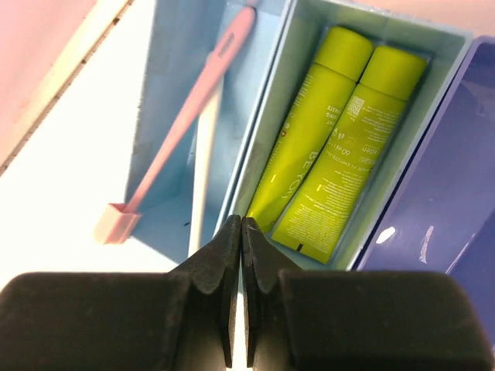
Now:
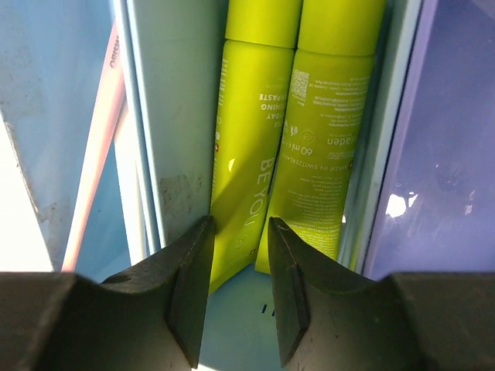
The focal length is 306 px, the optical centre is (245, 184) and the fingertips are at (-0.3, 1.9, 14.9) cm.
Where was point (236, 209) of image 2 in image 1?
[281, 182]
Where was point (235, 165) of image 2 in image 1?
[293, 149]
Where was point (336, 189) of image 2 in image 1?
[356, 184]
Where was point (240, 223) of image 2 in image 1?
[279, 194]
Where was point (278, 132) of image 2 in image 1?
[328, 135]
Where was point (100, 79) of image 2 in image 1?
[206, 63]
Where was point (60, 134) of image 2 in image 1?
[167, 94]
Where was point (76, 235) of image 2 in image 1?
[153, 172]
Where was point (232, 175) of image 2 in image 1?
[289, 156]
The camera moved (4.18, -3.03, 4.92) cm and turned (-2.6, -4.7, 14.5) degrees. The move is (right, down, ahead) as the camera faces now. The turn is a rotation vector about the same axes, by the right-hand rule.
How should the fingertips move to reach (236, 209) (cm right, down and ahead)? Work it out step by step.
In image 1: (281, 182)
Lens distortion: small
With the camera's turn undone = (281, 182) rotated by (2.6, 4.7, -14.5) degrees = (303, 156)
Parallax in x = 303 - 236 = 67 px
Pixels from centre = 303 - 245 = 58 px
Depth = (focal length * move right - pixels from centre * move ahead) / parallax = (306 * 4.18 - 58 * 4.92) / 67 = (1279.08 - 285.36) / 67 = 993.72 / 67 = 14.8 cm
Right of the camera = (x - centre x) * depth / focal length = (236 - 245) * 14.8 / 306 = -0.4 cm
Down from the camera = (y - centre y) * depth / focal length = (209 - 184) * 14.8 / 306 = 1.2 cm
From the fingertips = (right, down, depth) - fingertips = (-0.4, 1.2, 14.8) - (-0.3, 1.9, 14.9) = (-0.1, -0.7, -0.1) cm
Between the fingers? yes
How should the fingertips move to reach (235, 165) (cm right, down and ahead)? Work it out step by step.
In image 1: (293, 149)
Lens distortion: small
With the camera's turn undone = (293, 149) rotated by (2.6, 4.7, -14.5) degrees = (307, 120)
Parallax in x = 307 - 235 = 72 px
Pixels from centre = 307 - 245 = 62 px
Depth = (focal length * move right - pixels from centre * move ahead) / parallax = (306 * 4.18 - 62 * 4.92) / 72 = (1279.08 - 305.04) / 72 = 974.04 / 72 = 13.5 cm
Right of the camera = (x - centre x) * depth / focal length = (235 - 245) * 13.5 / 306 = -0.4 cm
Down from the camera = (y - centre y) * depth / focal length = (165 - 184) * 13.5 / 306 = -0.8 cm
From the fingertips = (right, down, depth) - fingertips = (-0.4, -0.8, 13.5) - (-0.3, 1.9, 14.9) = (-0.1, -2.7, -1.4) cm
Between the fingers? no
